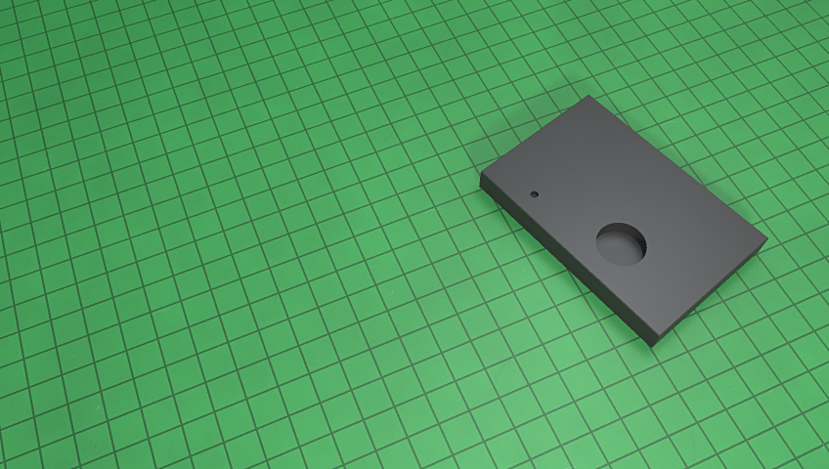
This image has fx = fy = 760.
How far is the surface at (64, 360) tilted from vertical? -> About 90 degrees.
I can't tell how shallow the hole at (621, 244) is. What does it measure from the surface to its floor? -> About 9 mm.
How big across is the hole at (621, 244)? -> About 26 mm.
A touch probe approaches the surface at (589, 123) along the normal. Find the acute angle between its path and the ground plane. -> About 90 degrees.
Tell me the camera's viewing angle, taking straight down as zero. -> About 31 degrees.
